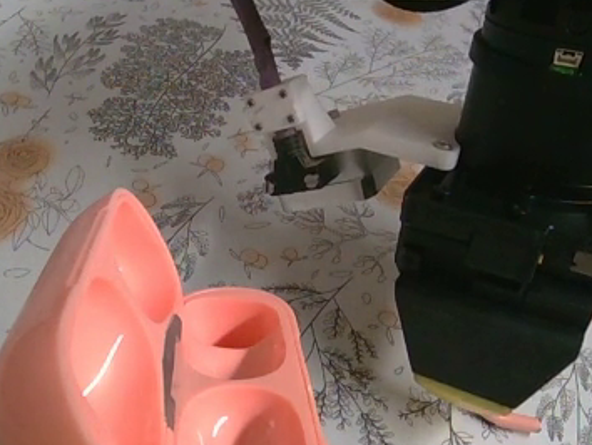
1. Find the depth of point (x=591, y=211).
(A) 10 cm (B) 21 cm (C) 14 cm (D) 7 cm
(B)
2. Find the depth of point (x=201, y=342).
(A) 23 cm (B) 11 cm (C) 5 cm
(B)
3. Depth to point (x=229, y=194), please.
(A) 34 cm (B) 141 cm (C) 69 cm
(A)
